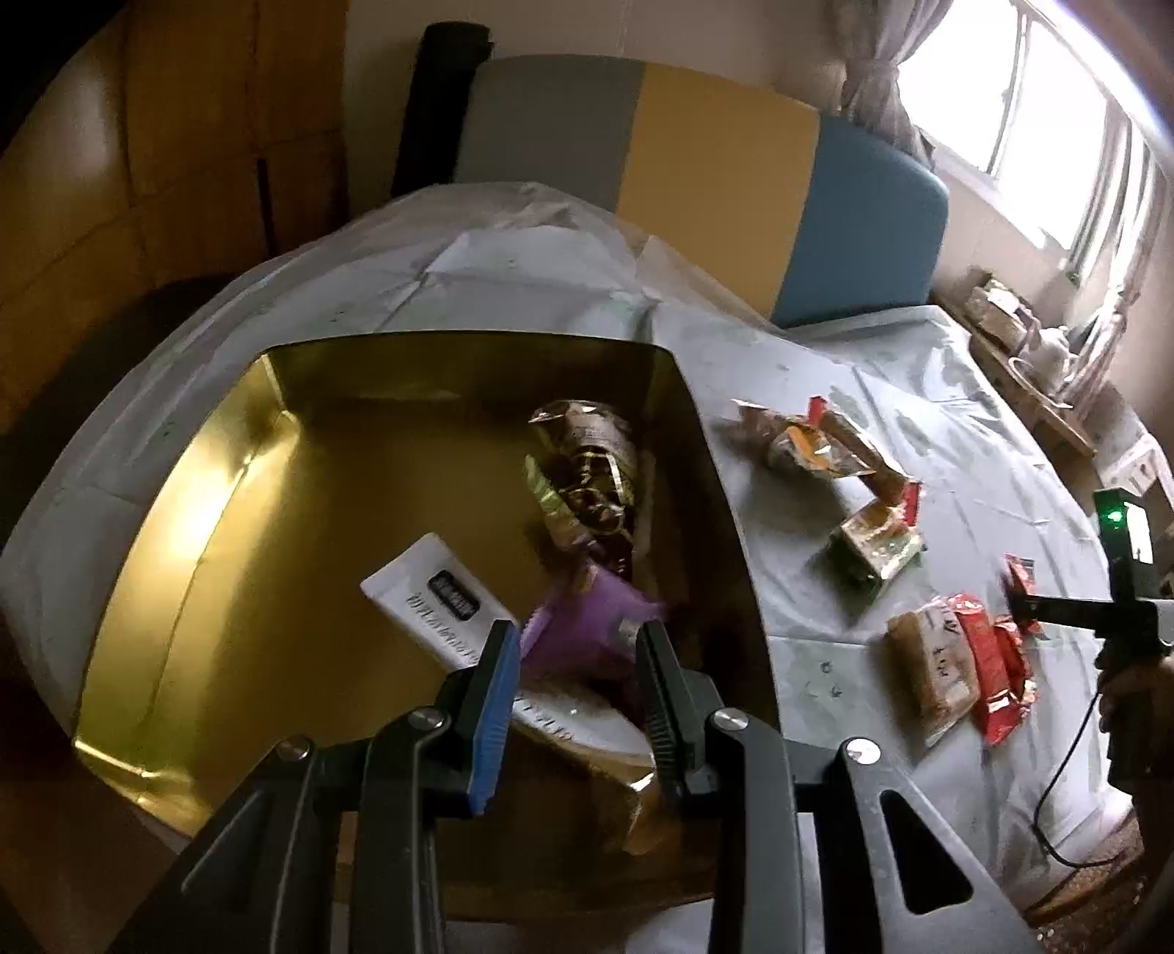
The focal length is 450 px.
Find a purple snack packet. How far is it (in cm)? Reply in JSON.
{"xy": [587, 624], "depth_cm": 16.5}
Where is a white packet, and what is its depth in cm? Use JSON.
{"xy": [433, 602], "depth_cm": 19.2}
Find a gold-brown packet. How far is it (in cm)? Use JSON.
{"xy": [587, 469], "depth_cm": 21.1}
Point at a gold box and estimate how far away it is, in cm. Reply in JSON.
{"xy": [241, 529], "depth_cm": 20.7}
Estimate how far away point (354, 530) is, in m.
0.22
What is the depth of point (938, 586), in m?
0.25
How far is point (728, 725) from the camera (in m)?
0.07
